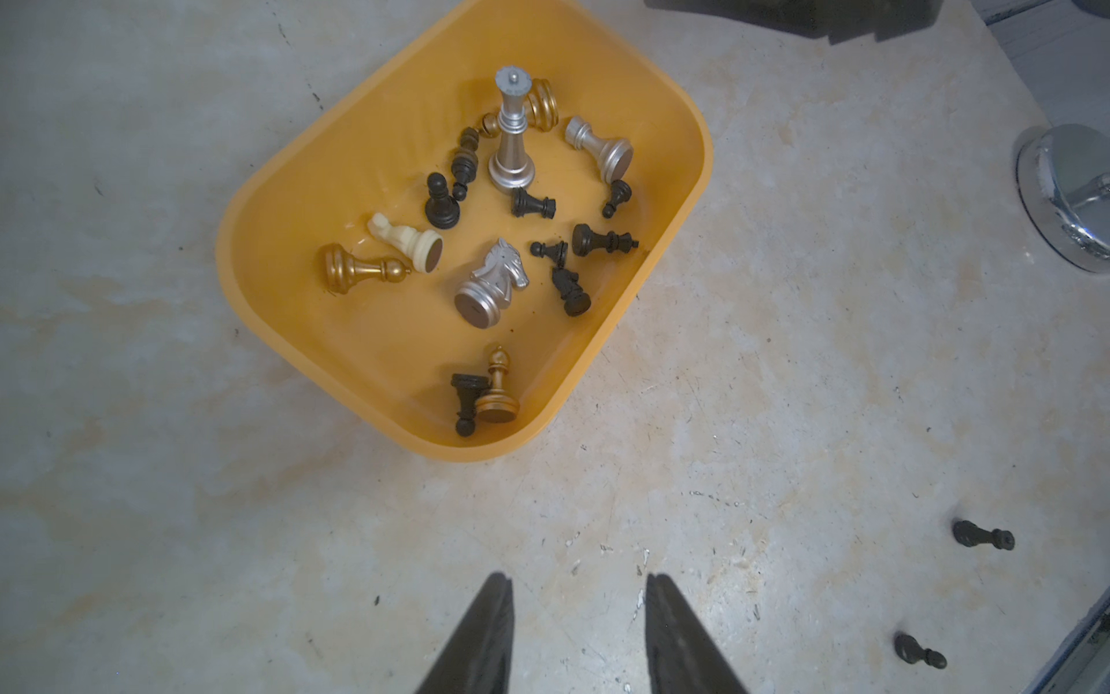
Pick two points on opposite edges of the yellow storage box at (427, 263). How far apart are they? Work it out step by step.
Actual size ≈ 24.3 cm
Edges: (326, 392), (612, 32)
Apparent size = √((612 − 326)² + (392 − 32)²) = 460 px
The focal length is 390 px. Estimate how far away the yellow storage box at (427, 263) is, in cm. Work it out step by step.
Depth = focal length × actual size / apparent size = 390 × 24.3 / 460 = 20.6 cm
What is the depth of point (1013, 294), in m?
0.356
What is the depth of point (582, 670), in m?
0.209
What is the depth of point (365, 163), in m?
0.212
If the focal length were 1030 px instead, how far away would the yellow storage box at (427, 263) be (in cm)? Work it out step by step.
Depth = focal length × actual size / apparent size = 1030 × 24.3 / 460 = 54.4 cm
